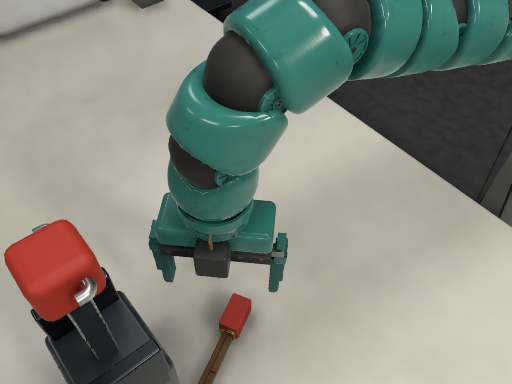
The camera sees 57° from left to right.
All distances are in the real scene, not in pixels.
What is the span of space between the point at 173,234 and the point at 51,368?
0.28m

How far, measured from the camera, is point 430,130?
2.01 metres

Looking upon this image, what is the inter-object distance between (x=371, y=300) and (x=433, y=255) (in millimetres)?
123

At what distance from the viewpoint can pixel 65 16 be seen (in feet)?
3.52

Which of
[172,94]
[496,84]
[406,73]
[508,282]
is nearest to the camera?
[406,73]

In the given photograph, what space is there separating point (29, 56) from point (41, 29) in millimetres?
100

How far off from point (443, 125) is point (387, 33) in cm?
184.9

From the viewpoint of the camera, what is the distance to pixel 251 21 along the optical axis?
1.019 feet

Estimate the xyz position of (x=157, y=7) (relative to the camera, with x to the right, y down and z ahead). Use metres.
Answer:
(-0.229, -0.429, 1.102)

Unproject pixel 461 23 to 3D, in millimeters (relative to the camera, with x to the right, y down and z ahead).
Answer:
(170, -139, 391)

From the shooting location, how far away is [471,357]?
587mm

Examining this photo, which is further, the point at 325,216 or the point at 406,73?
the point at 325,216

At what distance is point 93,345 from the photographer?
1.393 ft

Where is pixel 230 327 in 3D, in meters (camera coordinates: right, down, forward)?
(-0.031, 0.165, 0.577)

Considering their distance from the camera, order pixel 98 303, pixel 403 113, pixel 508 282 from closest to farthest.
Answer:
pixel 98 303 < pixel 508 282 < pixel 403 113

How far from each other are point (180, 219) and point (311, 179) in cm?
36.6

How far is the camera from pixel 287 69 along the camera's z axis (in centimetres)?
30.9

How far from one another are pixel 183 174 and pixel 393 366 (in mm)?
384

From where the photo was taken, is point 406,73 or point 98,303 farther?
point 98,303

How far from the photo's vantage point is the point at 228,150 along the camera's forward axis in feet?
1.09

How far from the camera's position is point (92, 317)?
1.299 feet

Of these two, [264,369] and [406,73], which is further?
[264,369]

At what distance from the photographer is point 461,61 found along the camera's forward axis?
0.42 meters
